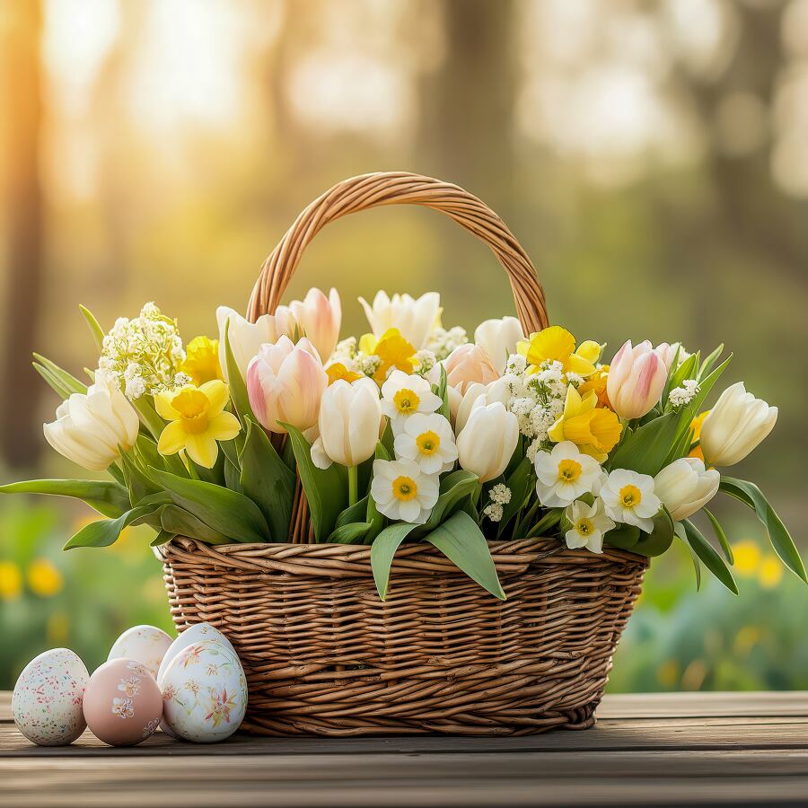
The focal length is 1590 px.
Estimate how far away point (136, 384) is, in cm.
93.3
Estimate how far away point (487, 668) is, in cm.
91.4
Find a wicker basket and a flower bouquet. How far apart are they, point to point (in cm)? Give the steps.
Wicker basket: at (428, 600), depth ≈ 90.0 cm
Flower bouquet: at (404, 491), depth ≈ 88.3 cm
Offset in the image plane ≈ 6.4 cm
Depth offset = 90.0 - 88.3 = 1.7 cm
Straight-line distance = sqrt(offset in the image plane^2 + depth offset^2) = sqrt(6.4^2 + 1.7^2) = 6.6 cm
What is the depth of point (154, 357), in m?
0.95
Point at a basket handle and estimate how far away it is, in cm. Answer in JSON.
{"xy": [403, 196], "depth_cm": 100.3}
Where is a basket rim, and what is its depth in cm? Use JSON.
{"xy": [402, 557], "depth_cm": 89.0}
